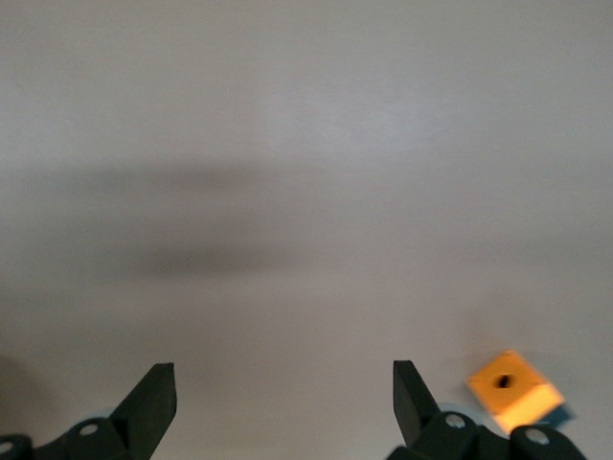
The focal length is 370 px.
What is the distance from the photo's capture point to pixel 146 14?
0.38 meters

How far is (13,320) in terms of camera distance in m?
0.45

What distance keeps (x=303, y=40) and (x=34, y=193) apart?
1.135ft

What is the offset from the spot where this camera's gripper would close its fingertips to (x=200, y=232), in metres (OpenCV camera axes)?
(-0.117, -0.059, 0.272)

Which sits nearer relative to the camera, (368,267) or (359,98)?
(359,98)

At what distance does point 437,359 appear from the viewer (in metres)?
0.49

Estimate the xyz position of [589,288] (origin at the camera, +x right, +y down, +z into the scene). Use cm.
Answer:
(36.7, 7.5, 48.0)

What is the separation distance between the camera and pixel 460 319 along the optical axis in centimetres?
48.0

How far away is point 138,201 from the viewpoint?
425 millimetres

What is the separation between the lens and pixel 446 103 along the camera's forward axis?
16.44 inches

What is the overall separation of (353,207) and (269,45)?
0.658 ft

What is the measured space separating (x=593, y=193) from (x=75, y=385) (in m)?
0.69

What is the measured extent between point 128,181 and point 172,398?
0.33 m

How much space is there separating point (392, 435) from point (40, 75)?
617 mm

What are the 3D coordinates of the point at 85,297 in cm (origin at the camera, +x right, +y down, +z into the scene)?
(-27.1, 8.0, 44.6)

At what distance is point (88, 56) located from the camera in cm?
38.8

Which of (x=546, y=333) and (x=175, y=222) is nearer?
(x=175, y=222)

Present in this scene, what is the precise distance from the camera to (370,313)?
471 mm

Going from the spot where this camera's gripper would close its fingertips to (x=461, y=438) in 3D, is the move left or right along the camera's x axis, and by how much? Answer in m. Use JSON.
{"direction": "right", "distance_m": 0.051}

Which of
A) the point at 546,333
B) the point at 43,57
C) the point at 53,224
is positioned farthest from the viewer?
the point at 546,333

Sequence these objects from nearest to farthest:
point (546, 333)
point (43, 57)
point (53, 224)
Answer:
point (43, 57) < point (53, 224) < point (546, 333)

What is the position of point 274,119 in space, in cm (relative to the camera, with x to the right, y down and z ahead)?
(-3.8, -12.5, 41.2)

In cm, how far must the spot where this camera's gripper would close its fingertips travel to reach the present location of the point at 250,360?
33.7

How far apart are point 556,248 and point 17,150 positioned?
647mm

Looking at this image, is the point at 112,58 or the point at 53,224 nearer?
the point at 112,58

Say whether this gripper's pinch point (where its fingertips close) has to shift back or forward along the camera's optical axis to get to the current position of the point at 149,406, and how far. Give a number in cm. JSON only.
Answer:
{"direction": "back", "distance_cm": 3.9}

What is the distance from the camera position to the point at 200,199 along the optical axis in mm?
428
